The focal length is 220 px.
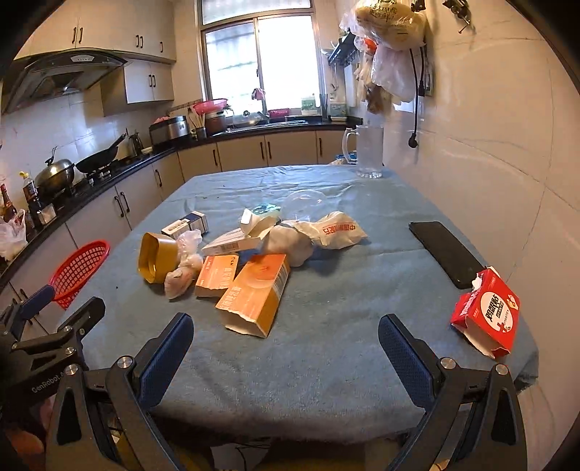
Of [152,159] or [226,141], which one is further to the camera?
[226,141]

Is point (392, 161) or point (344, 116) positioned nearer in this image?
point (392, 161)

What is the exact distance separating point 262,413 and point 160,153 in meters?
1.679

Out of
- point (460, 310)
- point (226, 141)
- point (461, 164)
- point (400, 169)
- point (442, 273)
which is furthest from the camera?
point (226, 141)

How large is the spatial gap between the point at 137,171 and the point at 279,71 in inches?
62.37

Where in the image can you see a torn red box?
[486,317]

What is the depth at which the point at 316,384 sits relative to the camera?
160 mm

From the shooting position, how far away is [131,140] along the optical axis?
4.653 feet

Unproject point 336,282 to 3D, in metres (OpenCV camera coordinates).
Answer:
(0.062, 0.040, 0.264)

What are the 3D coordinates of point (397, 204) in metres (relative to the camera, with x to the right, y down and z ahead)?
(0.244, -0.100, 0.435)

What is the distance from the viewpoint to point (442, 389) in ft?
0.161

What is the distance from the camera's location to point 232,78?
1668 millimetres

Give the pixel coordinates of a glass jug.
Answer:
(368, 152)

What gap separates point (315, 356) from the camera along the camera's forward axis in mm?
185

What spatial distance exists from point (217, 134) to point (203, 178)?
108.7cm

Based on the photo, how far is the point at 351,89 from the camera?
4.435 ft

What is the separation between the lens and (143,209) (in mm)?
1183

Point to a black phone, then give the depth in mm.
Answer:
[444,252], 277 mm

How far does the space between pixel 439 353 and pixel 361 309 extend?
10.1 centimetres

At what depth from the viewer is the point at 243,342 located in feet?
0.661
